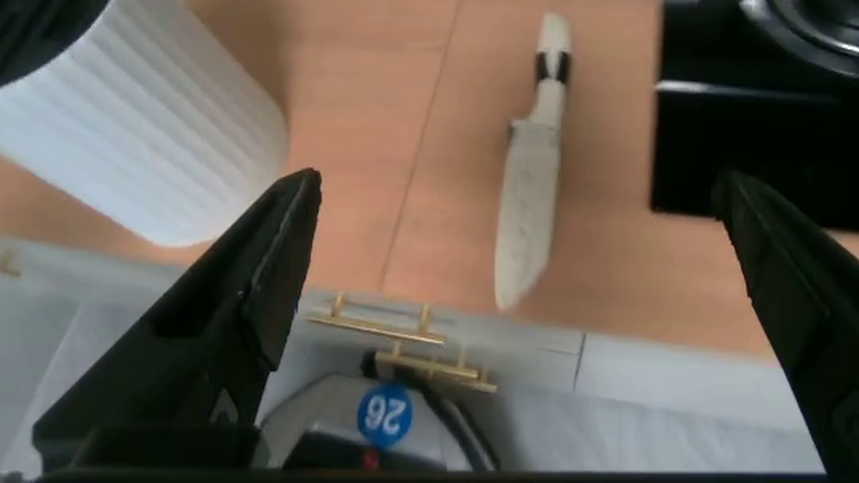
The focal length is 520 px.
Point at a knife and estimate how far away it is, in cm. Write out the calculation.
Location: (529, 163)
Opposite edges: (507, 159), (560, 165)
Size in the image = √((560 − 507)² + (165 − 159)²) = 53 px
Physical size ≈ 4.3 cm
Distance from the camera = focal length × physical size / size in the image = 520 × 4.3 / 53 = 42.2 cm
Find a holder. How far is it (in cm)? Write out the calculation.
Location: (118, 99)
Opposite edges: (21, 165), (182, 4)
Size in the image = √((182 − 21)² + (165 − 4)²) = 228 px
Physical size ≈ 13.6 cm
Distance from the camera = focal length × physical size / size in the image = 520 × 13.6 / 228 = 31.0 cm
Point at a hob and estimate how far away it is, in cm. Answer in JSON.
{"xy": [837, 69], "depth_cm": 43.3}
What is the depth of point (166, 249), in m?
0.432
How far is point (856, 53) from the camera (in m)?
0.436
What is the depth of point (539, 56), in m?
0.466
